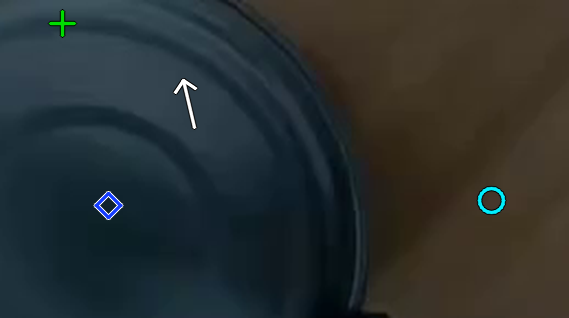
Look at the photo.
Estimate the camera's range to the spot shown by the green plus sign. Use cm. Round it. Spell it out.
thirteen centimetres

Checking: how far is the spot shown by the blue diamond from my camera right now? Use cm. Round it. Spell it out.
thirteen centimetres

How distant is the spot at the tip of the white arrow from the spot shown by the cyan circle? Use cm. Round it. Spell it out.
six centimetres

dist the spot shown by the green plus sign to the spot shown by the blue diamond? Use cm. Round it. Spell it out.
three centimetres

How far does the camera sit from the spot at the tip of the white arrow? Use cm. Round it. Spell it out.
thirteen centimetres

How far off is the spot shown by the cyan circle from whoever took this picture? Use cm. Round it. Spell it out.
thirteen centimetres

